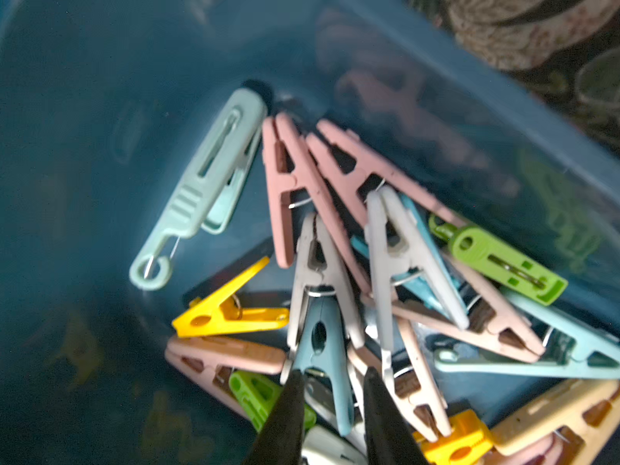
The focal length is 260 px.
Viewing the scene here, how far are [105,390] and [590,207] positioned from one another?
177 mm

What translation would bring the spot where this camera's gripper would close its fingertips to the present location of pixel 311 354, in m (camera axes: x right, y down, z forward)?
(-0.007, -0.001, 0.021)

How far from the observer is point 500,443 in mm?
111

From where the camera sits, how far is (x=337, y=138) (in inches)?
3.87

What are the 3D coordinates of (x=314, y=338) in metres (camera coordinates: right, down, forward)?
(0.003, 0.045, 0.117)

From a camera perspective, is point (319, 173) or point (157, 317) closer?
point (319, 173)

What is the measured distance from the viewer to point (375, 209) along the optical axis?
98mm

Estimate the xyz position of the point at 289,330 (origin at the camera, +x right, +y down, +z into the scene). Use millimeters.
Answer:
(-9, 41, 118)

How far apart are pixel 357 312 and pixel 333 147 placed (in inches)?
2.65

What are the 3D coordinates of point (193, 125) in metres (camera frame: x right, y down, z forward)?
(-0.047, -0.040, 0.110)

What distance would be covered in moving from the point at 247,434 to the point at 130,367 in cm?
6.4

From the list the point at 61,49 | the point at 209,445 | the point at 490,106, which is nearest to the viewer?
the point at 490,106

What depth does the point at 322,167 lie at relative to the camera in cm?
10.4

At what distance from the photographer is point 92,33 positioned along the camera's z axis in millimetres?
71

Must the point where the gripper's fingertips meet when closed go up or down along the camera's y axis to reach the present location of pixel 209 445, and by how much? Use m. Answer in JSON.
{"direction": "down", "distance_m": 0.041}

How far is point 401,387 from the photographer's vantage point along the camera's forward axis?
0.118 meters

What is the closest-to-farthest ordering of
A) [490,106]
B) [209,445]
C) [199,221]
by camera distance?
[490,106] → [199,221] → [209,445]

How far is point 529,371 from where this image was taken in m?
0.102

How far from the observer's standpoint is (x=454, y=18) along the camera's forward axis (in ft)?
0.273

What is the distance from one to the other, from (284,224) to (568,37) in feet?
0.329

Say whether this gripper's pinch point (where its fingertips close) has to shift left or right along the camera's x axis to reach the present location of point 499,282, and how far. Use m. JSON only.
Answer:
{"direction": "right", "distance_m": 0.069}

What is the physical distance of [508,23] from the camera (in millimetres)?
71

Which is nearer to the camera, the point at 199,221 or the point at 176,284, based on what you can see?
the point at 199,221

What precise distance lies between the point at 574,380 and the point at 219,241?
0.560 feet

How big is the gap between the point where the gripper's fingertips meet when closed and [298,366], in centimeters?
2.8

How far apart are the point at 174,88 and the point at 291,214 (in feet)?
0.194
